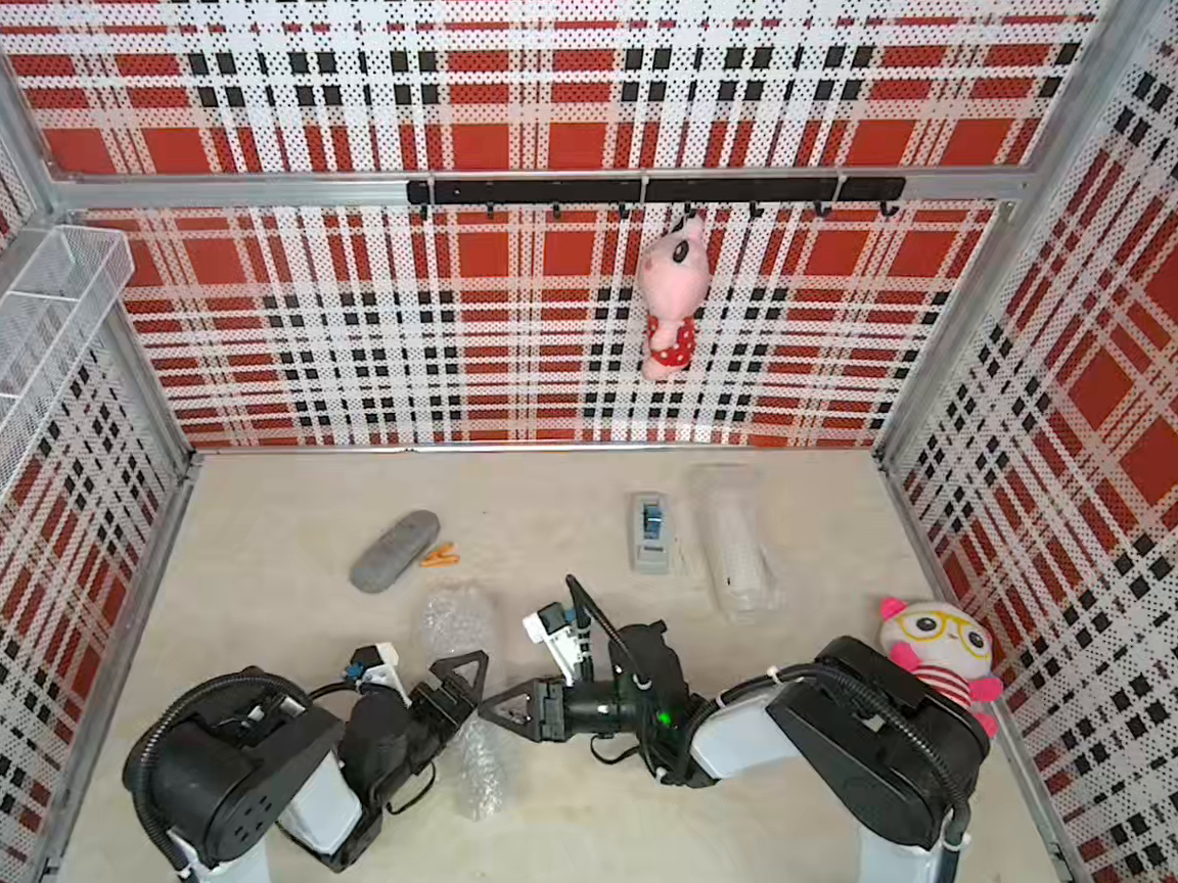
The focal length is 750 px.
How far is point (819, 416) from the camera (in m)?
1.237
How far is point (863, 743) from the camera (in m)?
0.512
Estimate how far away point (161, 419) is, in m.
1.178
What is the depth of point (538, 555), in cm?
109.9
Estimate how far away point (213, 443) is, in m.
1.274
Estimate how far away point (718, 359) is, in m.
1.166
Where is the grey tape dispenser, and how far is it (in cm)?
(650, 514), 107.1 cm
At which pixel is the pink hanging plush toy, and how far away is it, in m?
(670, 282), 0.925 m
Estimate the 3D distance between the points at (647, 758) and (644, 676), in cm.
8.6
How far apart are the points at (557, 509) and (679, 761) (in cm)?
53.0
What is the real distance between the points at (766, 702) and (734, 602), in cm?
42.1
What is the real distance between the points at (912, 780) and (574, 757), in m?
0.468
